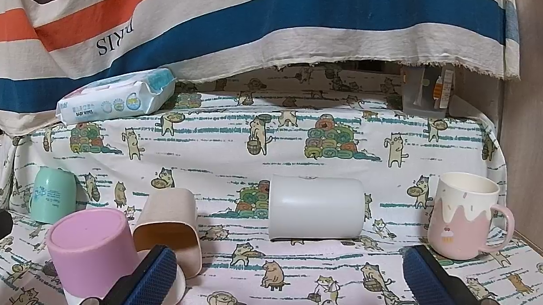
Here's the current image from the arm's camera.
If the beige cup seen at (168, 217) were nudged slightly to the left from the camera's view, would the beige cup seen at (168, 217) and the pink-and-white mug seen at (464, 200) end up further apart or closer together?
further apart
If the camera were pointing due south, would the pink-and-white mug seen at (464, 200) be west or east of the white paper cup seen at (316, 208)?
west
If we keep only the pixel columns to the right of the mint green mug seen at (61, 179)'s center, is the white paper cup seen at (316, 208)'s center kept?
yes
To reach the mint green mug seen at (61, 179) starting at the beige cup seen at (168, 217), which would be the wrong way to move in the image, right or left?
right
